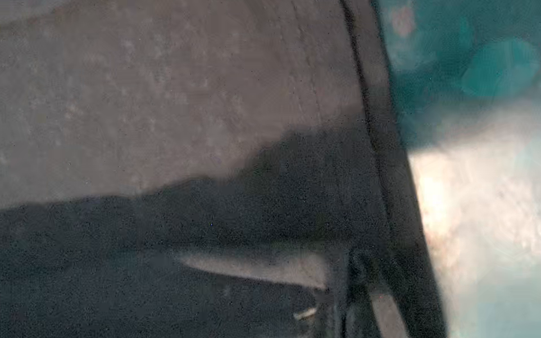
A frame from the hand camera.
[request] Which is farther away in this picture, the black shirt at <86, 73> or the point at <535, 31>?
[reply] The black shirt at <86, 73>.
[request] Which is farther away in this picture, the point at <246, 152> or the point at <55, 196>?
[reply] The point at <55, 196>.
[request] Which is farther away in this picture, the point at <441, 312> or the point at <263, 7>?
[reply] The point at <441, 312>.
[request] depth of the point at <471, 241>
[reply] 11.5 cm.
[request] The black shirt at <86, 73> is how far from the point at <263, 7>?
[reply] 6.5 cm.
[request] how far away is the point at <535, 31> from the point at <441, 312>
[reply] 9.2 cm.
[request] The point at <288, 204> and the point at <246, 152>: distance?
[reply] 2.1 cm.
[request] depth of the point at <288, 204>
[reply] 13.0 cm.
